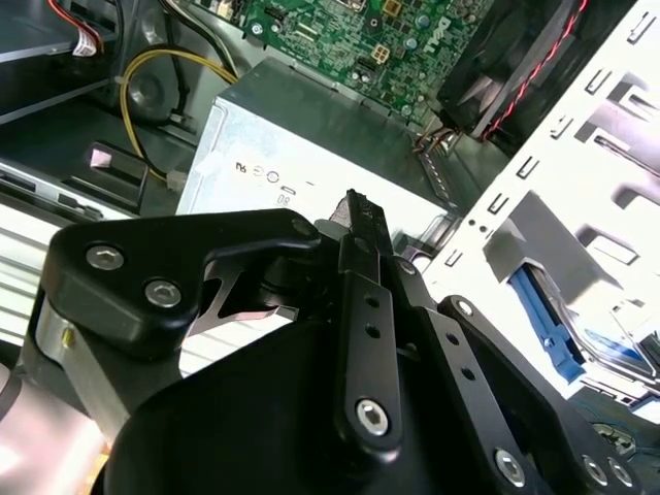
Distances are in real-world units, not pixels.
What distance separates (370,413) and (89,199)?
0.682 feet

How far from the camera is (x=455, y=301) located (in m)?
0.120

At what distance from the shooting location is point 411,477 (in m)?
0.067

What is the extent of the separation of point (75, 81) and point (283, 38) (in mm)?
151

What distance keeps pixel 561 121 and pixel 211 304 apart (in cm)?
16.8

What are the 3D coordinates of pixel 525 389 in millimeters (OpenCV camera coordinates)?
(47, 34, 96)

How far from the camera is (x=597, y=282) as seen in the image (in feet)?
0.845

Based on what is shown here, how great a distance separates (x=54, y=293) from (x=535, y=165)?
193mm

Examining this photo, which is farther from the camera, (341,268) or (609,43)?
(609,43)

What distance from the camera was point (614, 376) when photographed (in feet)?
0.944

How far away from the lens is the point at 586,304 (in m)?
0.267

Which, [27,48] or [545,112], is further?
[27,48]

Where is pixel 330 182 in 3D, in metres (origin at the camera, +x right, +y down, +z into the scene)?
(0.001, -0.033, 0.215)

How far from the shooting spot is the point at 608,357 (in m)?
0.298

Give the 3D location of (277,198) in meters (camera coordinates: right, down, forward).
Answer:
(-0.027, -0.025, 0.221)

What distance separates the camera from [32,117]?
0.914ft

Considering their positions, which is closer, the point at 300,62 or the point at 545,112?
the point at 545,112

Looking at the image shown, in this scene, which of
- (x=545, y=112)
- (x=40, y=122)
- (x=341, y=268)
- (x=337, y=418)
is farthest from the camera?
(x=40, y=122)

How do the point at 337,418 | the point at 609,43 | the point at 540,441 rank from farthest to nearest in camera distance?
1. the point at 609,43
2. the point at 540,441
3. the point at 337,418

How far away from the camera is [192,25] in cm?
30.5

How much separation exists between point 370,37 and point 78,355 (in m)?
0.297

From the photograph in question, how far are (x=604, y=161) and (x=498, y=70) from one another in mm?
213

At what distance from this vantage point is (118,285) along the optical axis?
0.240 ft
